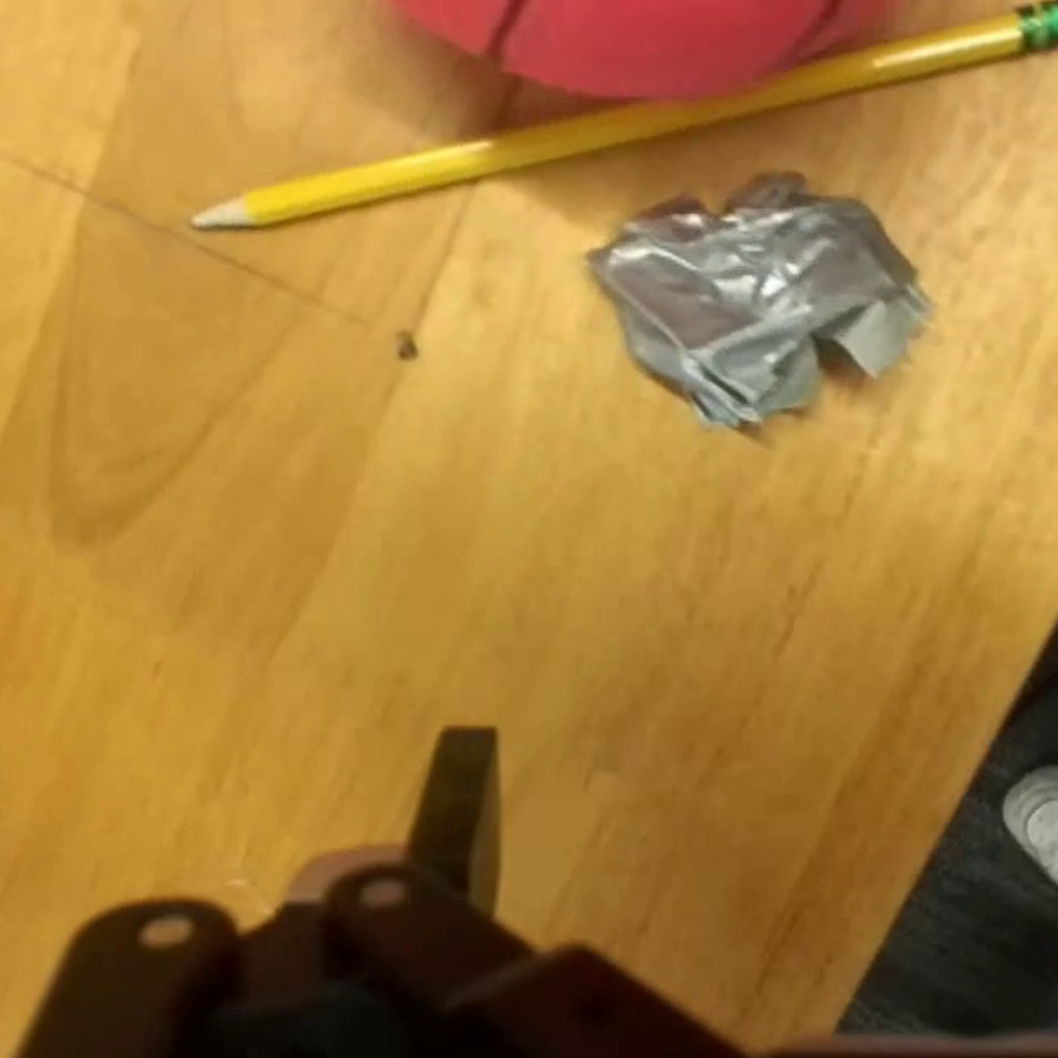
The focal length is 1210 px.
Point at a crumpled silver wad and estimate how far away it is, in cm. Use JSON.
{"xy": [759, 297], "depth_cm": 22.4}
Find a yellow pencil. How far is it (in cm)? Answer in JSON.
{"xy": [446, 159], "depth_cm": 24.5}
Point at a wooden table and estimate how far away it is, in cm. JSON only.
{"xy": [196, 664], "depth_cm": 27.2}
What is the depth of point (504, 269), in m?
0.251
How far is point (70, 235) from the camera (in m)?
0.262
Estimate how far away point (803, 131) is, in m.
0.239
